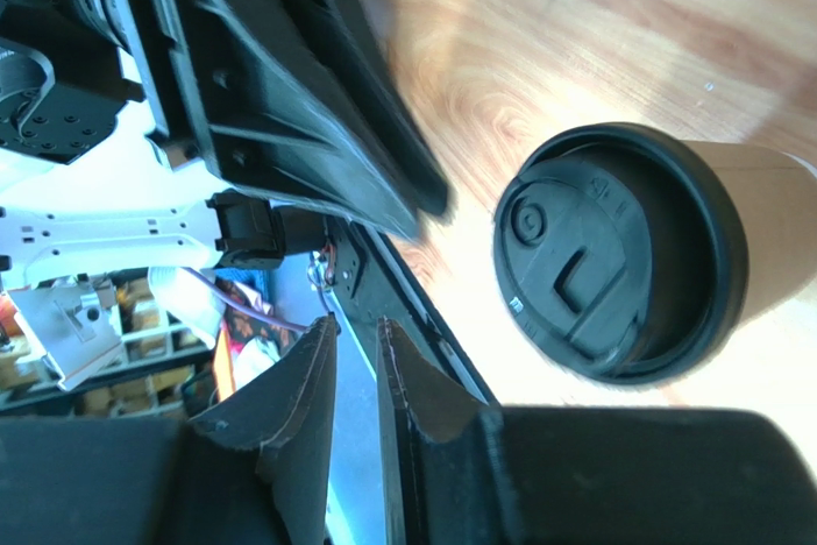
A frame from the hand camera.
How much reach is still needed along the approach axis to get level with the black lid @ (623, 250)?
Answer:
Around 1.3 cm forward.
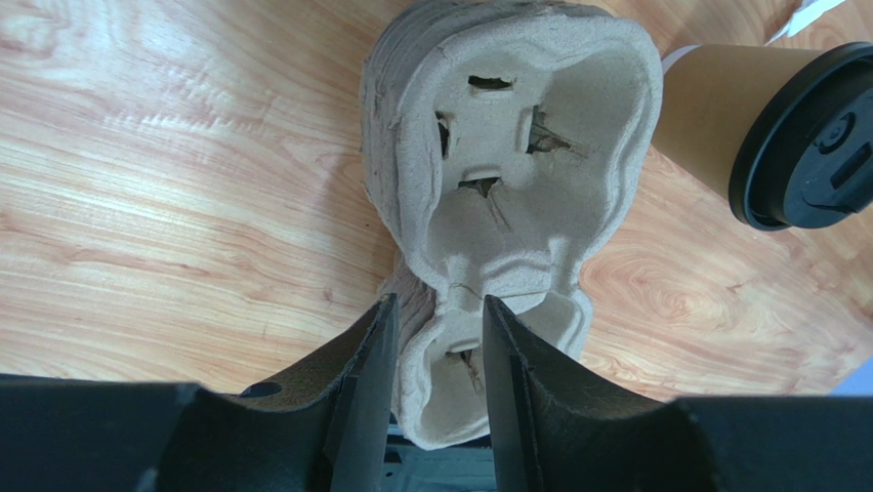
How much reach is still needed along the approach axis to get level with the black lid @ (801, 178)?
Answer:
Around 6.7 cm forward.
